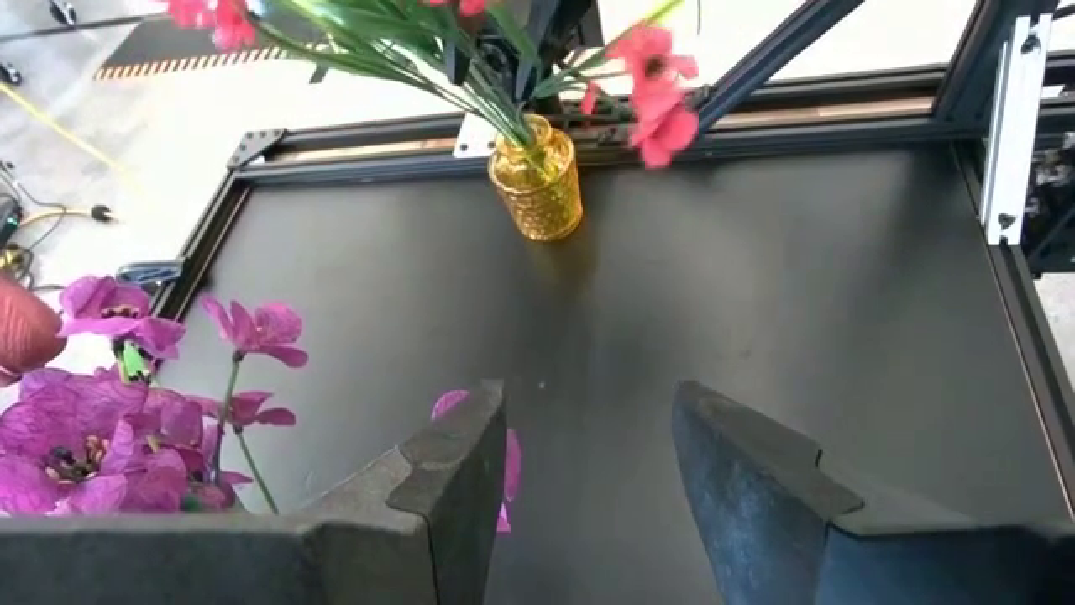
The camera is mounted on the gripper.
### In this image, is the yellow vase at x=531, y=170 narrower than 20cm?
Yes

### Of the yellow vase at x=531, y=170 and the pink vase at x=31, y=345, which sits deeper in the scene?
yellow vase

